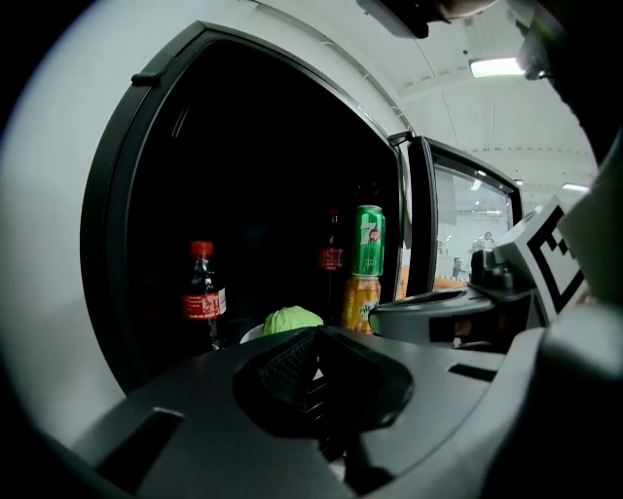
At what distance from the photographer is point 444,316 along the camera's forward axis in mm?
75

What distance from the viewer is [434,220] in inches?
7.12

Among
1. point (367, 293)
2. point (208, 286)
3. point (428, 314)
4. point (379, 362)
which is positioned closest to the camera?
point (379, 362)

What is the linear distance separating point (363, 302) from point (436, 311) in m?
0.135

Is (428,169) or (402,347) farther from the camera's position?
(428,169)

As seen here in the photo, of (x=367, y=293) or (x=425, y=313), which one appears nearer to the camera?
(x=425, y=313)

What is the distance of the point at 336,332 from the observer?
9.0cm

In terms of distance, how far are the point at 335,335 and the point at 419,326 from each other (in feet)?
0.211

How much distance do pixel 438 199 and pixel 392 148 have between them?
0.479 ft

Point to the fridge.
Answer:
(104,244)

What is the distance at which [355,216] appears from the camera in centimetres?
21.3

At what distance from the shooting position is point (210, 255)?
0.162 meters

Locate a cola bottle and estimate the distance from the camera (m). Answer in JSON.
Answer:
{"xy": [201, 298], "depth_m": 0.140}

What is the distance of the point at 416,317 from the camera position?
9.0 centimetres

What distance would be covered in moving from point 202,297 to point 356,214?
230 millimetres

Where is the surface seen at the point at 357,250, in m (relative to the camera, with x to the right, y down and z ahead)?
(0.065, 0.001, 0.212)

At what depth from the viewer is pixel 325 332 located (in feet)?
0.308

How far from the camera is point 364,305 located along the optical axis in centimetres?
21.0

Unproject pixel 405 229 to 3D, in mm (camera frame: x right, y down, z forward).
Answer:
(164, -37, 237)
